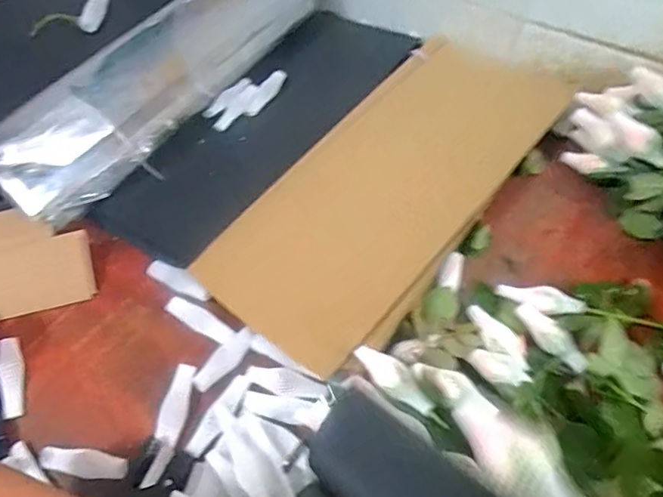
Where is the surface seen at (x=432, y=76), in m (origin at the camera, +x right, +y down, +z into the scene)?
(0.147, -0.251, 0.788)

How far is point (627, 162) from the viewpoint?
0.67 metres

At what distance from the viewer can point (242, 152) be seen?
744 mm

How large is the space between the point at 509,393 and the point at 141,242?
46.3 centimetres

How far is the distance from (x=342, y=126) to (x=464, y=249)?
0.752 feet

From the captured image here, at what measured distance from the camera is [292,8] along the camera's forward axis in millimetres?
869

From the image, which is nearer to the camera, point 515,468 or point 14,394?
point 515,468

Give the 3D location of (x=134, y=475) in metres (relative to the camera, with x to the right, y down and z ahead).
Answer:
(-0.184, 0.211, 0.485)

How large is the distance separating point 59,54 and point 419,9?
551 mm

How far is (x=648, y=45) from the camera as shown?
2.341 feet

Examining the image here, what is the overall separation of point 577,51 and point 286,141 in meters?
0.42

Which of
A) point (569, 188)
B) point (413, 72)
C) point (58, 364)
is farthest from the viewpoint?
point (413, 72)

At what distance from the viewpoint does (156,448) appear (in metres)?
0.50

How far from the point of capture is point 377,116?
0.74 meters

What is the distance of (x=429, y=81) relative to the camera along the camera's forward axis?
0.78 m

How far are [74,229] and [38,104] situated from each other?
15.1cm

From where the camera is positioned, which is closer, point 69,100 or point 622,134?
point 69,100

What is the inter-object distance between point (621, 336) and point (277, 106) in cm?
53.9

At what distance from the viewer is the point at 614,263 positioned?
0.63 metres

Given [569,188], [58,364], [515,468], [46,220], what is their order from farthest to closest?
[569,188], [46,220], [58,364], [515,468]

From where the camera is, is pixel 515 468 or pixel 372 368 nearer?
pixel 515 468

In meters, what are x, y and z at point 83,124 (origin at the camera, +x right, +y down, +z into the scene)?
(-0.303, -0.152, 0.635)

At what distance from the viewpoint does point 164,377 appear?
1.825 ft
